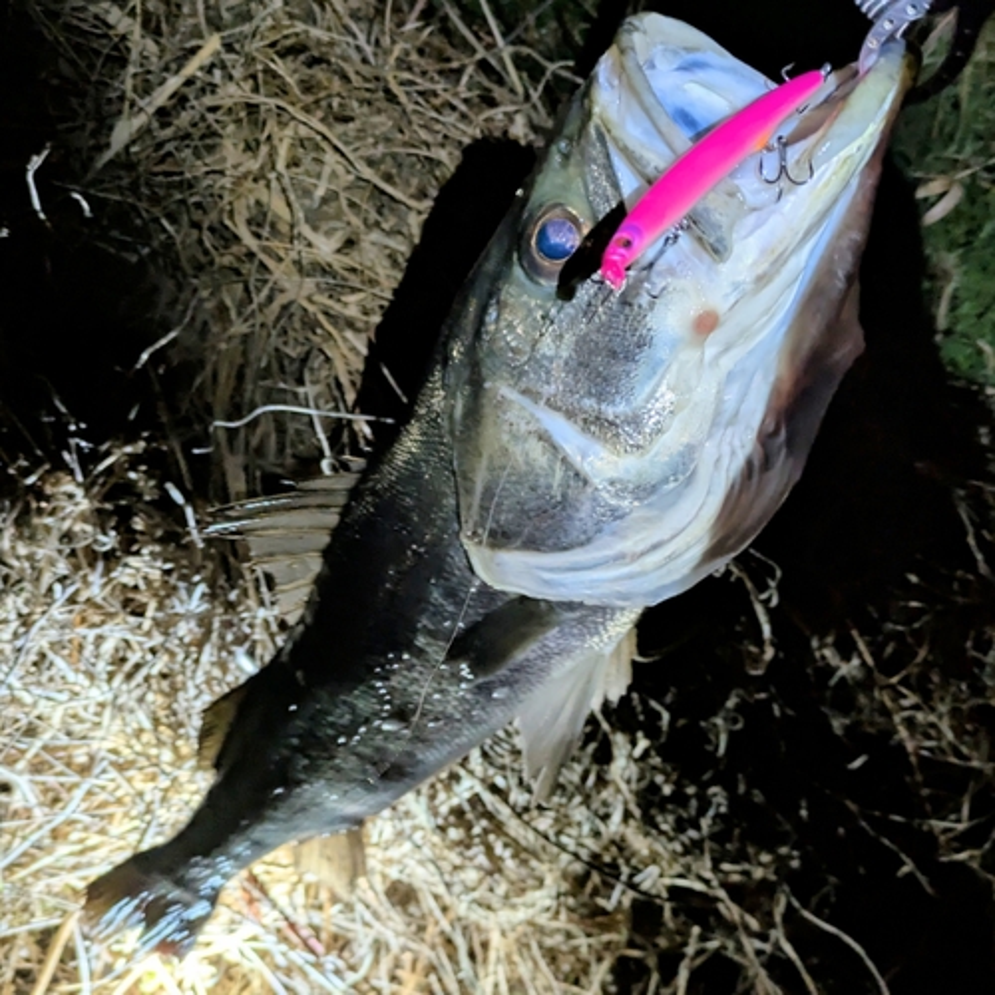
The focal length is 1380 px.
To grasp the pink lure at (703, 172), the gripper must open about 1.7 centimeters.
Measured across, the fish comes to 15.4 centimeters.
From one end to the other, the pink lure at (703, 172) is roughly 11.2 centimeters.
